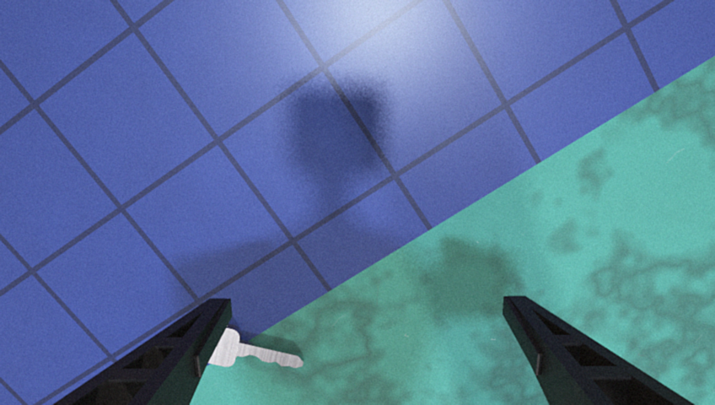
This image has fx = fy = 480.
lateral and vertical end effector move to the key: 5cm to the left, 6cm down
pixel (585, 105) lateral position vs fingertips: 9cm to the right
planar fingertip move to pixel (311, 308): 2cm to the left, 5cm down
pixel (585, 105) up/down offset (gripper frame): 4cm up
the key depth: 22cm
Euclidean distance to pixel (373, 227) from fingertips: 9cm
